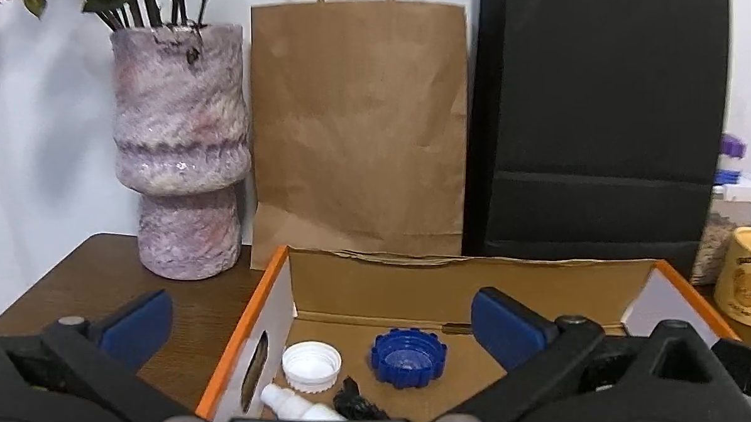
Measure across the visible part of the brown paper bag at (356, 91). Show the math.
Real span: about 20.7 cm
Opposite edges: (251, 91), (465, 91)
Span in the image = 465 - 251 = 214 px
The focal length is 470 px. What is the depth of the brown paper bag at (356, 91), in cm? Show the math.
Distance from the camera = focal length * real span / span in the image = 470 * 20.7 / 214 = 45.5 cm
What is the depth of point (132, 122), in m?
0.387
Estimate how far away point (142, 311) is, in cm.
11.5
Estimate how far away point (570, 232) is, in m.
0.387
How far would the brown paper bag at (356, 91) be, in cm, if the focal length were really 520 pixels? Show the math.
Distance from the camera = focal length * real span / span in the image = 520 * 20.7 / 214 = 50.3 cm
